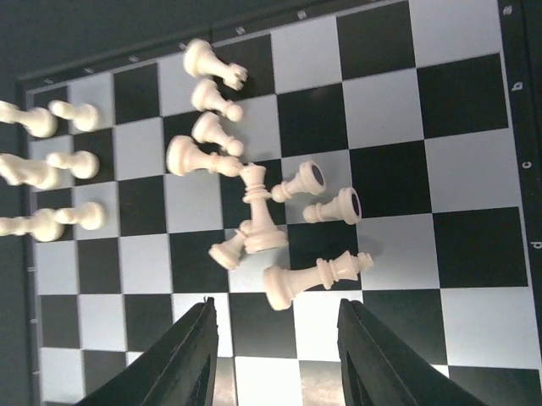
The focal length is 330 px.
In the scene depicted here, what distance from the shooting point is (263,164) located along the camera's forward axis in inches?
6.29

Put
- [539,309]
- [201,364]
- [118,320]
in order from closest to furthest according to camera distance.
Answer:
[201,364] → [539,309] → [118,320]

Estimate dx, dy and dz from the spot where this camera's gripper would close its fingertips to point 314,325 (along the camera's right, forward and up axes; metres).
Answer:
(0.019, 0.055, -0.022)

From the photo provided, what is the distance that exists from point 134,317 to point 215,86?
129 millimetres

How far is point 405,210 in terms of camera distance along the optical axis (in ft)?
0.463

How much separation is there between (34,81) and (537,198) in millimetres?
275

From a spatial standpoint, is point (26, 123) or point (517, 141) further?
point (26, 123)

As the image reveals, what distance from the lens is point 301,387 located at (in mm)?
152

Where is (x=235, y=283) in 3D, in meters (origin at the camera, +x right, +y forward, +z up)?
(-0.016, 0.162, -0.039)

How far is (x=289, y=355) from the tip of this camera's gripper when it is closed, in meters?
0.070

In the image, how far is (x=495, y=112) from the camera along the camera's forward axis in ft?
0.434

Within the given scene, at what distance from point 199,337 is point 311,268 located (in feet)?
0.250

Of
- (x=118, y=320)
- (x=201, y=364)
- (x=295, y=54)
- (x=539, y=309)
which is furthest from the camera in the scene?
(x=118, y=320)

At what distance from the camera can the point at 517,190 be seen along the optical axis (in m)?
0.129

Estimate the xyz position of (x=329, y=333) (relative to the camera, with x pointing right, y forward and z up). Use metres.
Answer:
(0.028, 0.149, -0.058)

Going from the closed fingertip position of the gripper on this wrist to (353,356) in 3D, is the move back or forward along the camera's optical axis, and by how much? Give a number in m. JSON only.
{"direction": "back", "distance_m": 0.017}

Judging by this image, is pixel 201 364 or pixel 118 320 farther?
pixel 118 320

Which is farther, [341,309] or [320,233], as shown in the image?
[320,233]

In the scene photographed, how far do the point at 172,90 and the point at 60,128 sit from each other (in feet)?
0.259

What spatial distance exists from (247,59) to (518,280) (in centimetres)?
15.3

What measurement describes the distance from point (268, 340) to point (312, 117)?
107mm

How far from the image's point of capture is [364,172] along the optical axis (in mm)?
146

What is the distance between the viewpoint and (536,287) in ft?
0.415

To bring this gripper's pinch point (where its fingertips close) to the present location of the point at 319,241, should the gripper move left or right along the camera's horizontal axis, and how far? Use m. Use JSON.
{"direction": "right", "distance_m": 0.021}

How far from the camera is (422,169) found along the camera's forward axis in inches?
5.50

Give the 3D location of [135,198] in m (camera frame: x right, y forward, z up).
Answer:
(-0.072, 0.181, 0.003)

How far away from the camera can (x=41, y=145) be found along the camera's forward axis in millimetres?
202
